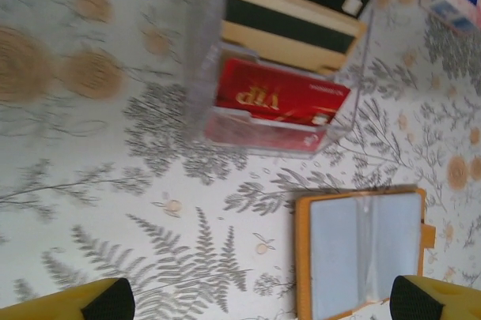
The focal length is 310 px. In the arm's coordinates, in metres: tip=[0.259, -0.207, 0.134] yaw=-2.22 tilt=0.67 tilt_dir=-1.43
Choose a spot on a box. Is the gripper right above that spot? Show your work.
Box: at (461, 8)
Where the gripper would land: (170, 233)
Offset right in the picture: about 0.273 m
Offset up in the picture: about 0.198 m
Picture right, in the arm's axes = (cos(yaw), sin(yaw)) = (cos(-2.22), sin(-2.22)) = (-0.605, -0.797)
Picture up, in the arm's axes = (-sin(yaw), cos(yaw)) = (0.797, -0.605)
Move = offset right * picture right + offset up * picture up = 0.273 * (-0.605, -0.797) + 0.198 * (0.797, -0.605) = (-0.007, -0.337) m
Goal = tip + move = (0.259, -0.207) + (-0.007, -0.337) = (0.252, -0.544) m
Distance to move = sqrt((-0.007)^2 + (-0.337)^2) = 0.337 m
Lined up (within 0.02 m)? 0.337 >= 0.02, so no
